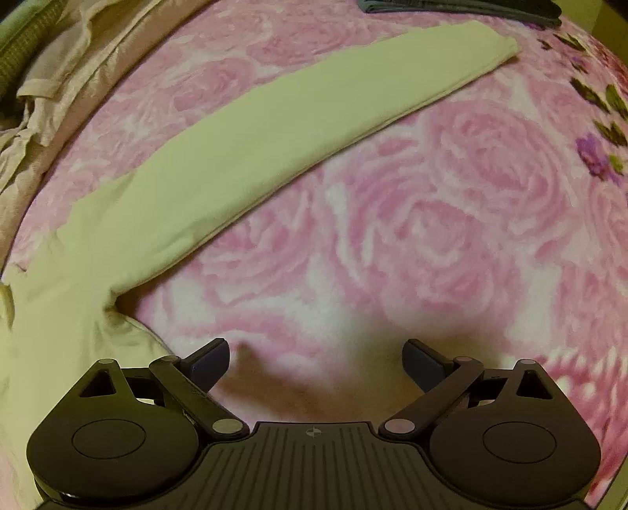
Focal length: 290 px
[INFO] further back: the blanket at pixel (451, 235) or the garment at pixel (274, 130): garment
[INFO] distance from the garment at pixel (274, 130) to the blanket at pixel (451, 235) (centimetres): 15.6
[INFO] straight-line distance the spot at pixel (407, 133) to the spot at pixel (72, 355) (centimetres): 34.6
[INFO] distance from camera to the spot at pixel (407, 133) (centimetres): 19.3
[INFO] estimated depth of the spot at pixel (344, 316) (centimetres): 16.7
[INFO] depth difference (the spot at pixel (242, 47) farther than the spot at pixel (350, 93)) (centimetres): 6.1
